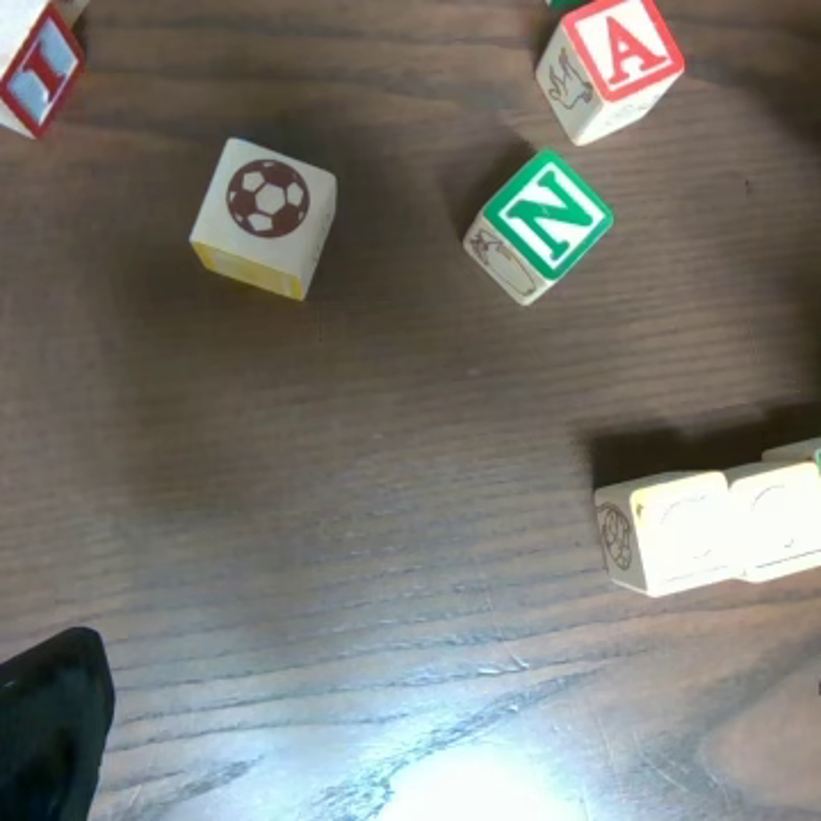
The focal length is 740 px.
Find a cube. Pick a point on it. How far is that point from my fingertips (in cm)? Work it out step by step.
Where the fingertips would meet: at (454, 673), depth ≈ 9.5 cm
Cube: at (265, 217), depth ≈ 19.3 cm
Forward = object depth - fingertip depth = 19.3 - 9.5 = 9.8 cm
Right of the fingertips ≈ -5.0 cm
Down from the fingertips ≈ -8.4 cm
Total distance = sqrt(forward^2 + right^2 + down^2) = sqrt(9.8^2 + (-5.0)^2 + (-8.4)^2) = 13.8 cm
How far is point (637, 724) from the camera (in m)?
0.230
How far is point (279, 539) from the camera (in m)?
0.216
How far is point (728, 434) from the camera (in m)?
0.244
